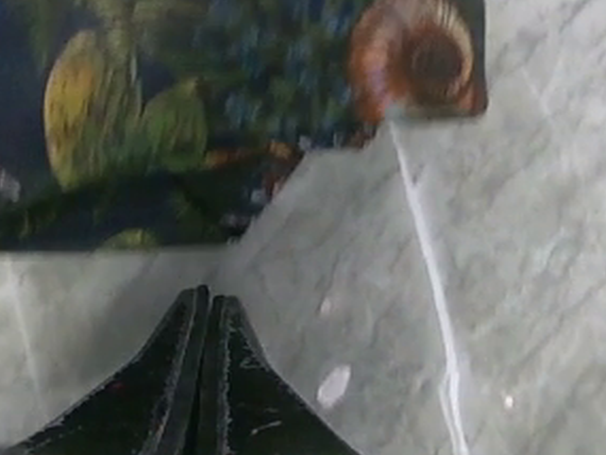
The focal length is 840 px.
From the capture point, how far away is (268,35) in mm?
92

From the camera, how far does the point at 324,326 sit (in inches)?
6.35

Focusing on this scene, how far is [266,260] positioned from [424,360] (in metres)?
0.038

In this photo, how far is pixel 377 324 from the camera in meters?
0.165

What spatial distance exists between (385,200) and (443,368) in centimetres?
3.6

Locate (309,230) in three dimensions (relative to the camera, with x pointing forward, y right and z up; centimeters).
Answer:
(16.1, 0.1, -0.1)

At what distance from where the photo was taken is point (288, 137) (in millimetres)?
93

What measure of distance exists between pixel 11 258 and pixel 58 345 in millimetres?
17

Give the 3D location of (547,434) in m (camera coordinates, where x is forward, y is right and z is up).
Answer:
(0.177, 0.050, -0.043)

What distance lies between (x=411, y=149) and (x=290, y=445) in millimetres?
96

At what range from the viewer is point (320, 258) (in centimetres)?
16.1

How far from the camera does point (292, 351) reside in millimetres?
159

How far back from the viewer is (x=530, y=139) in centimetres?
17.6

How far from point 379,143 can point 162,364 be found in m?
0.076

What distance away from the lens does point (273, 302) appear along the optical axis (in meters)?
0.158

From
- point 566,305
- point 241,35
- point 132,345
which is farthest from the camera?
point 566,305

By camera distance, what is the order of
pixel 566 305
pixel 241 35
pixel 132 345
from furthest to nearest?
pixel 566 305, pixel 132 345, pixel 241 35

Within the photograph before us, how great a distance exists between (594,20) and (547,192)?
3.9 cm

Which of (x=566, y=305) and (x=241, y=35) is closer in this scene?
(x=241, y=35)

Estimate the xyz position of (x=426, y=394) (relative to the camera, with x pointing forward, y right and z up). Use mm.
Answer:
(168, 24, -33)

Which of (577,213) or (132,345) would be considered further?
(577,213)

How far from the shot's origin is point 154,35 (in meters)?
0.091
